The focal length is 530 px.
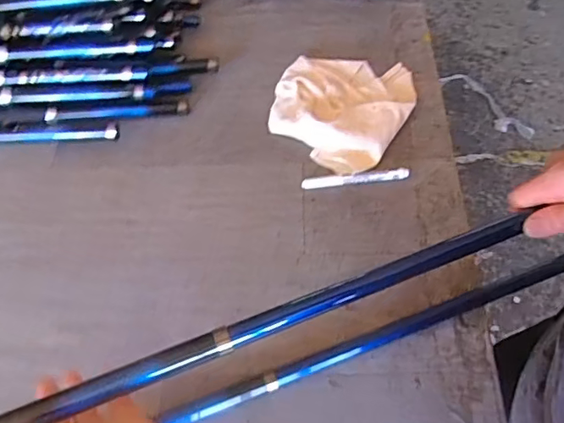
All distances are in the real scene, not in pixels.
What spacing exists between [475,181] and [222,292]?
1.17 m

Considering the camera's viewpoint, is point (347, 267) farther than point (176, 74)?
No

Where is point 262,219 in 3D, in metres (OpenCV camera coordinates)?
(-0.023, 0.009, 0.601)

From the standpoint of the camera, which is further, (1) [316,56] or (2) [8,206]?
(1) [316,56]

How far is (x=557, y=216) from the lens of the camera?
39.9 cm

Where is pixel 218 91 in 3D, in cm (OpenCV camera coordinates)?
(-8.4, -15.7, 69.7)

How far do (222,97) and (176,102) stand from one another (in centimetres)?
5.9

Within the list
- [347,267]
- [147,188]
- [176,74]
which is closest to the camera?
[347,267]

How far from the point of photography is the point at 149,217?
60.4cm

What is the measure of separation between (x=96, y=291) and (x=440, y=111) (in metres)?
0.46

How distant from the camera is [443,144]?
2.132 ft

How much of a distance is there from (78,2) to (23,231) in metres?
0.28

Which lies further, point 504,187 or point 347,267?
point 504,187

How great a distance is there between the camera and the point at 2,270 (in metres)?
0.58

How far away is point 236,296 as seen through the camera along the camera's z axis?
547 mm

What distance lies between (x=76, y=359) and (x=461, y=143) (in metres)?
1.36

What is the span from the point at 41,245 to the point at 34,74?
22.7 centimetres

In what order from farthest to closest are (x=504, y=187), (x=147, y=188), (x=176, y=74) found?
(x=504, y=187)
(x=176, y=74)
(x=147, y=188)

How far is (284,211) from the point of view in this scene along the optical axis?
60.4 cm

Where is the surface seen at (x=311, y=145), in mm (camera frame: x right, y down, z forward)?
(35, -81, 643)

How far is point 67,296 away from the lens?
56.1 centimetres

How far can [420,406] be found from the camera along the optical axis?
480 mm

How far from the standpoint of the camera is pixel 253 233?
591mm
